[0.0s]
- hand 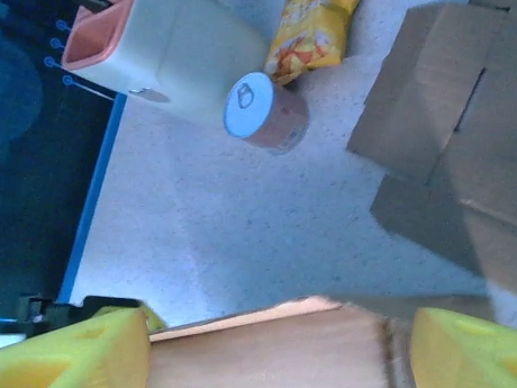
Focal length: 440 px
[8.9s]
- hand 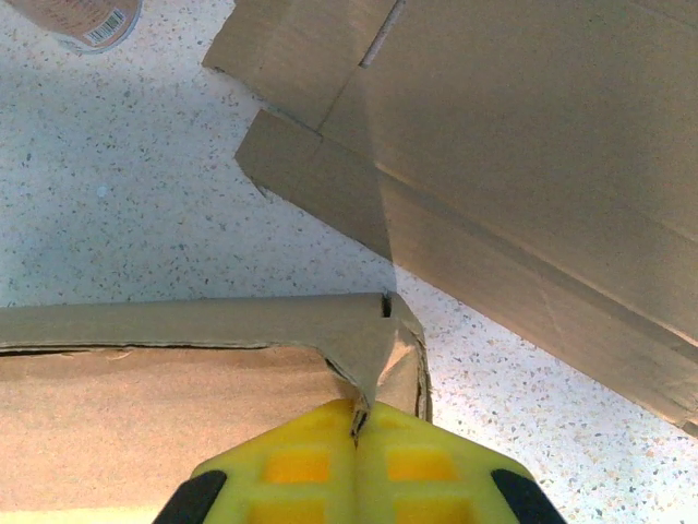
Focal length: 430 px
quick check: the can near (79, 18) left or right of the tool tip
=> left
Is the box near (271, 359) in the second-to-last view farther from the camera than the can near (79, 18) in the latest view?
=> no
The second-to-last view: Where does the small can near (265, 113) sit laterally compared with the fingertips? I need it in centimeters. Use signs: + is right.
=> -1.0
